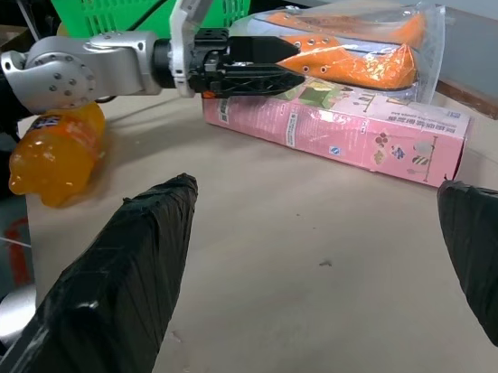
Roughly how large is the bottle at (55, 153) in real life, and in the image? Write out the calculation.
True size ≈ 8.5 cm
Edge pixels: (38, 194), (75, 109)
Size in the image = √((75 − 38)² + (194 − 109)²) = 93 px
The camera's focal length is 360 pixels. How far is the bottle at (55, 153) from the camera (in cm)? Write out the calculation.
Depth = focal length × true size / size in the image = 360 × 8.5 / 93 = 32.9 cm
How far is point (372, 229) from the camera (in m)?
0.274
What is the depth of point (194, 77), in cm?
33.0
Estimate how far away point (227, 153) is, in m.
0.367
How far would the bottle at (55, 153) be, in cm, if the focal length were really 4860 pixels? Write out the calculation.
Depth = focal length × true size / size in the image = 4860 × 8.5 / 93 = 444.2 cm
